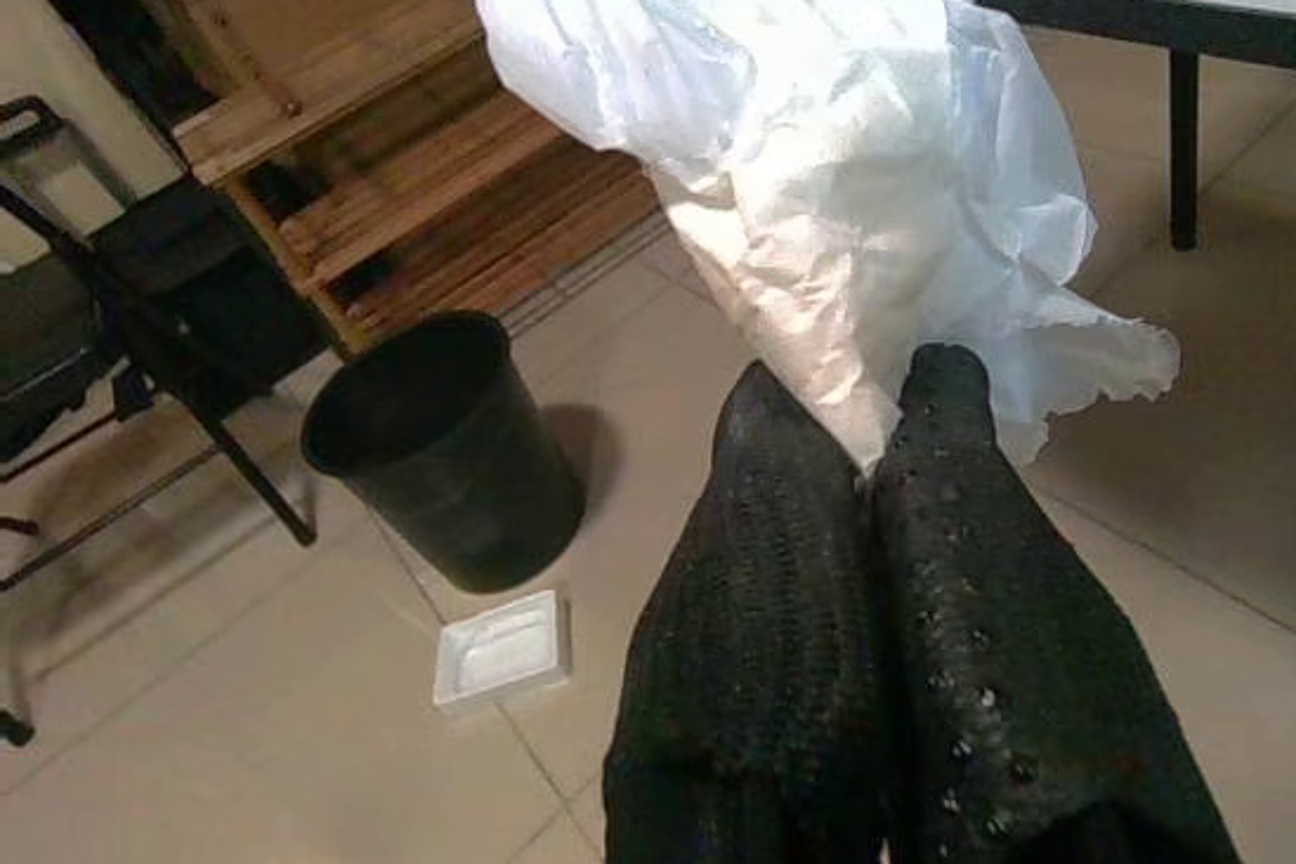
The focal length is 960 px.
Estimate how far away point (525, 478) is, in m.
1.036
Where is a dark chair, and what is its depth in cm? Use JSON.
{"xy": [145, 355], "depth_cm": 114.6}
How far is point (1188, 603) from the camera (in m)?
0.859
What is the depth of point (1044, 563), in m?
0.064
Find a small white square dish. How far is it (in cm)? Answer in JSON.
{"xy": [499, 650], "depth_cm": 101.7}
